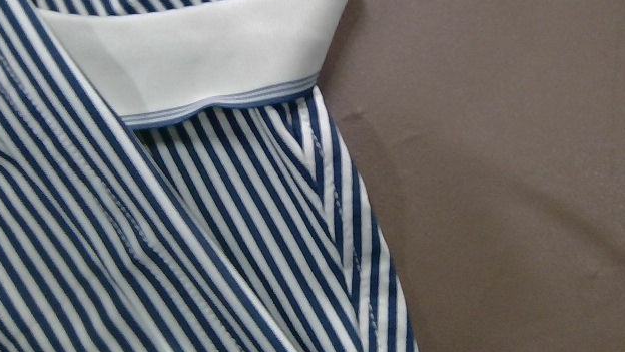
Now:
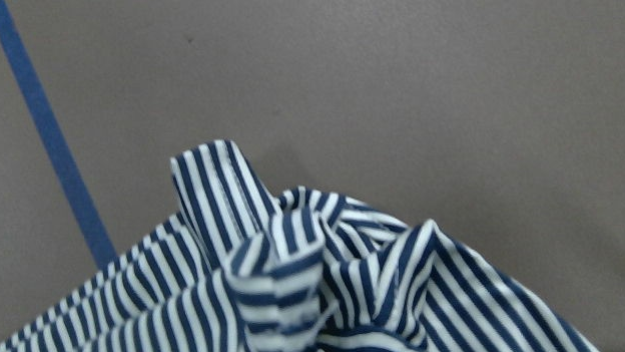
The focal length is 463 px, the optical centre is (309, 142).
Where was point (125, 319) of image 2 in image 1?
out of view
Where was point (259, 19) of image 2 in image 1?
out of view
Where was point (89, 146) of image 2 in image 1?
out of view
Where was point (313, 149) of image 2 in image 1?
out of view
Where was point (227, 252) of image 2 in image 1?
out of view
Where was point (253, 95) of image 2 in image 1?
out of view
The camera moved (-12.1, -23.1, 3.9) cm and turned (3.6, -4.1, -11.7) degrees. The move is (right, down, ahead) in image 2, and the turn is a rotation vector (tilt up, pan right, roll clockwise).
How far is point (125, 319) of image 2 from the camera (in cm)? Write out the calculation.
In image 1: out of view, so can't triangulate
Depth by eye ≈ 17.3 cm
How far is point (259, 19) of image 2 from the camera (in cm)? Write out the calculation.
In image 1: out of view, so can't triangulate
Depth by eye ≈ 19.4 cm
